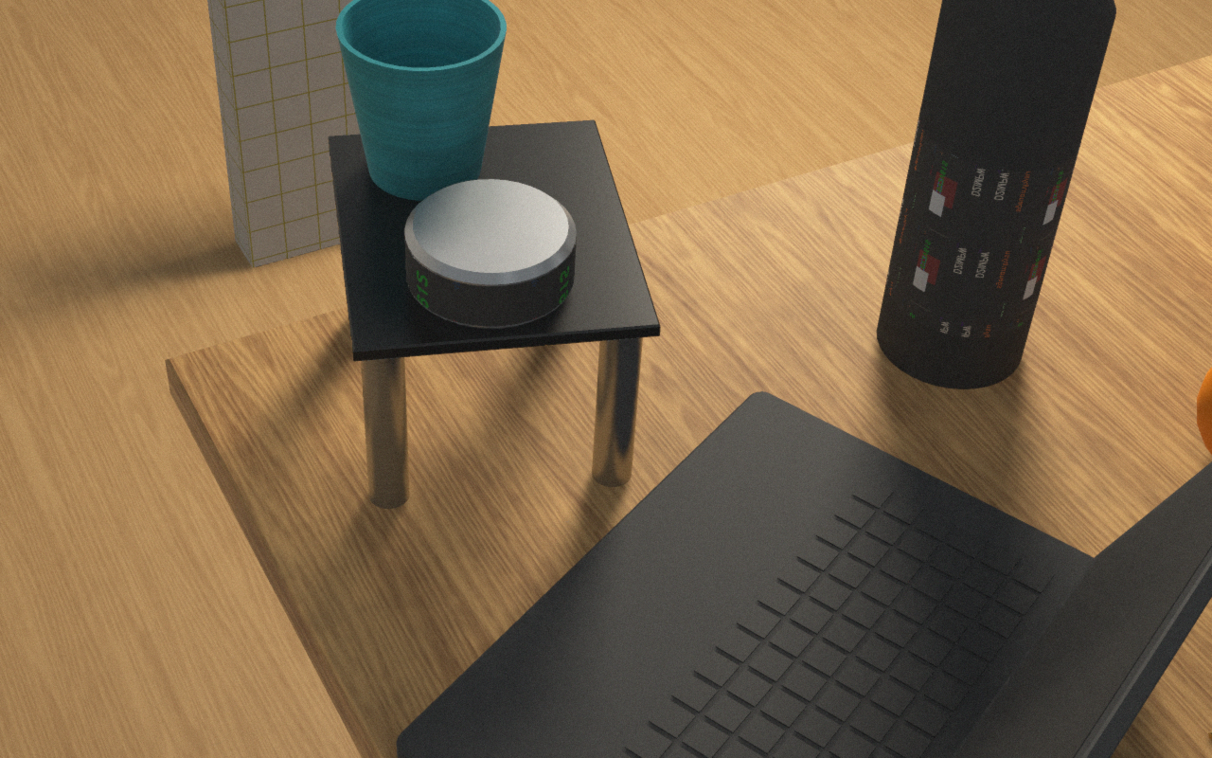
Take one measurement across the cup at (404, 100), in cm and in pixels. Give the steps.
Real size ~ 7.2 cm
Endpoints: (352, 100), (492, 100)
Apparent size = 492 - 352 = 140 px
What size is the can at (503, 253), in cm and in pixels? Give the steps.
Real size ~ 8.3 cm
Endpoints: (405, 253), (575, 253)
Apparent size = 575 - 405 = 170 px
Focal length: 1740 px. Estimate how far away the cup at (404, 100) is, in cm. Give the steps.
Depth = focal length * real size / apparent size = 1740 * 7.2 / 140 = 89.5 cm
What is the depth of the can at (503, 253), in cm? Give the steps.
Depth = focal length * real size / apparent size = 1740 * 8.3 / 170 = 85.0 cm
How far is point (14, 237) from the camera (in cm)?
233.6
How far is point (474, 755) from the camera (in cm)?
79.8
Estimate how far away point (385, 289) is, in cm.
87.6
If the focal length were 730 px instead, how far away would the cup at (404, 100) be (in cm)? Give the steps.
Depth = focal length * real size / apparent size = 730 * 7.2 / 140 = 37.5 cm
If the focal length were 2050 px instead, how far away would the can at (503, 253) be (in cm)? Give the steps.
Depth = focal length * real size / apparent size = 2050 * 8.3 / 170 = 100.1 cm
